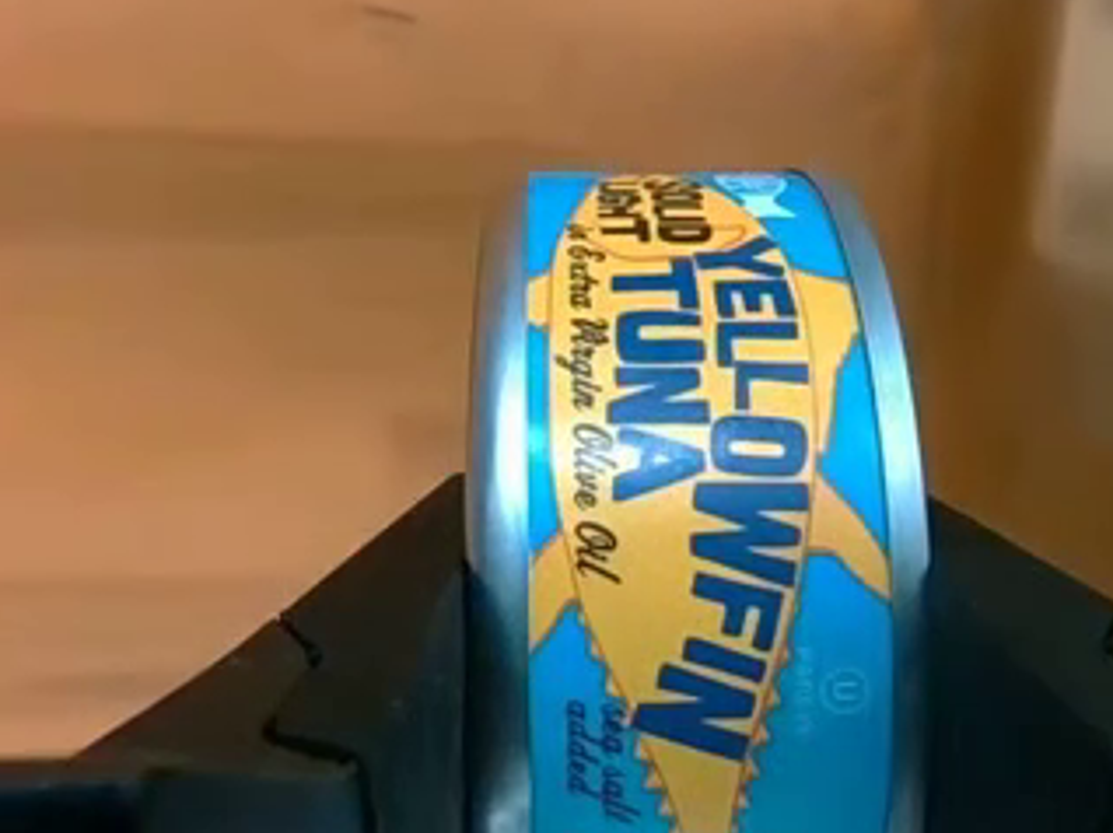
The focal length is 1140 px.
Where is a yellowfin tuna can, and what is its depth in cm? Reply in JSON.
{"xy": [687, 596], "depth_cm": 8.2}
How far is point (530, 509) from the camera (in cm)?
8.3
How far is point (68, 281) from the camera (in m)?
0.173
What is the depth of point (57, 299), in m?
0.173
